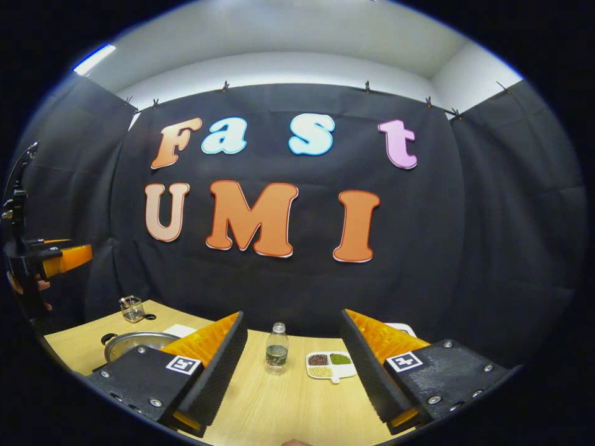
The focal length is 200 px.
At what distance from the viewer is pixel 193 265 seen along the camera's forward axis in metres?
0.688

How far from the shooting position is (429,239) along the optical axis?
2.139ft

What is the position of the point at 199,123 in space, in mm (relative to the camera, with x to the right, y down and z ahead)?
(-426, -502, 690)

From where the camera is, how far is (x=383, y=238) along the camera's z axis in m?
0.658

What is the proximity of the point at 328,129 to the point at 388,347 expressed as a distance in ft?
2.512

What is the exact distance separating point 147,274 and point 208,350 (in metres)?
0.932

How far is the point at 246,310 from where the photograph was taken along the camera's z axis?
67.5cm

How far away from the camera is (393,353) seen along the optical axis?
0.220ft

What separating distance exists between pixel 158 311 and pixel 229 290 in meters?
0.315

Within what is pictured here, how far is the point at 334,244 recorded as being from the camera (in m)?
0.662

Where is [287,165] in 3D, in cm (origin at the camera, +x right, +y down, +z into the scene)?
(-3.3, -23.3, 67.3)

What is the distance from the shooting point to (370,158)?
2.160ft

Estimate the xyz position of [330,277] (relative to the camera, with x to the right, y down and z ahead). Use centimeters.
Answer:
(11.7, 21.7, 66.2)

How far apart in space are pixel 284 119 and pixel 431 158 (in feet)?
2.052

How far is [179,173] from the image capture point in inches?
27.32

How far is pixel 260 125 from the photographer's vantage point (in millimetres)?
680

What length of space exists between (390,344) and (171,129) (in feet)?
3.469

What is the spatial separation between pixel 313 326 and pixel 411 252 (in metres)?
0.494
